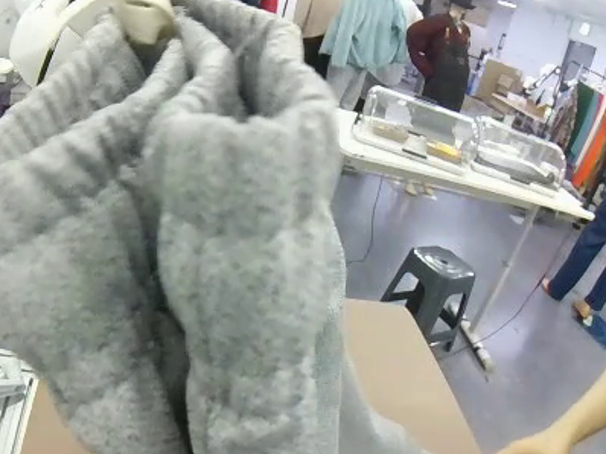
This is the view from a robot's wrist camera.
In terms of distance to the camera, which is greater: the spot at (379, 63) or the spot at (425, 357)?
the spot at (379, 63)
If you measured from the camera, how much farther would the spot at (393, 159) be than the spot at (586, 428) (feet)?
4.1 ft
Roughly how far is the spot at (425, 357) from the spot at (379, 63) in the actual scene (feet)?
10.6 ft
